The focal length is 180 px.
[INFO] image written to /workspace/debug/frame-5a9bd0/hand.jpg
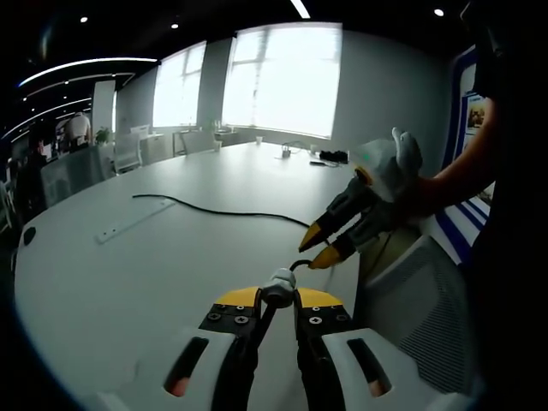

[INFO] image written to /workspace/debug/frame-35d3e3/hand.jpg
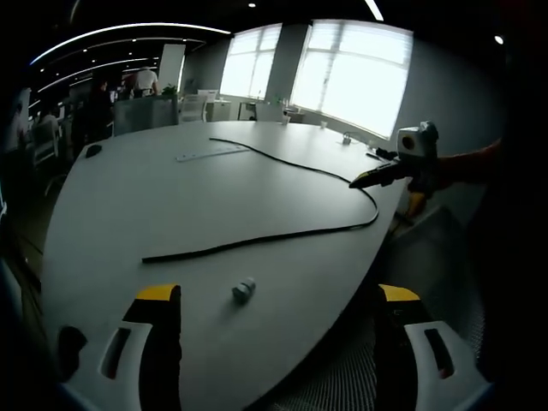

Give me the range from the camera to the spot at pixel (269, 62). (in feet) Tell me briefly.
The depth is 9.4 ft.
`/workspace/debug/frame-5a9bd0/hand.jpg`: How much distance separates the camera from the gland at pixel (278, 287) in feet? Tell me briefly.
0.4 ft, roughly.
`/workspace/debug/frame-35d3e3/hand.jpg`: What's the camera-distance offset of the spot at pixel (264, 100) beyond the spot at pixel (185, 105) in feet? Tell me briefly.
2.6 ft, approximately.
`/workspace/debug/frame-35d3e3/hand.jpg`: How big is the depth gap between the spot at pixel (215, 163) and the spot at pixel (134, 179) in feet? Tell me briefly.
Around 0.5 ft deeper.
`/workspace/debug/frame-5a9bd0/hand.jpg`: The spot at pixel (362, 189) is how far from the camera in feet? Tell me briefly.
I'd estimate 0.7 ft.
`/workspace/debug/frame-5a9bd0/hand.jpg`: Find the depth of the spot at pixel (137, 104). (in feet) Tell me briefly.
Depth: 11.6 ft.
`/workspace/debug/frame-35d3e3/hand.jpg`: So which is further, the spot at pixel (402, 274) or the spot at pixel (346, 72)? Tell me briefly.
The spot at pixel (346, 72) is further.
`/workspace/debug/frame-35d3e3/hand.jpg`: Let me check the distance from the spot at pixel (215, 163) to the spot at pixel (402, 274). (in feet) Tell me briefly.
Somewhere around 1.9 ft.
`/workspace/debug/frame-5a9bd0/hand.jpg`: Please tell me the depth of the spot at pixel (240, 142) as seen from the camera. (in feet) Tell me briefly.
The depth is 9.1 ft.
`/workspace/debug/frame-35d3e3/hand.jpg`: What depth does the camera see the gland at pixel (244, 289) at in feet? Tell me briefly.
About 0.7 ft from the camera.
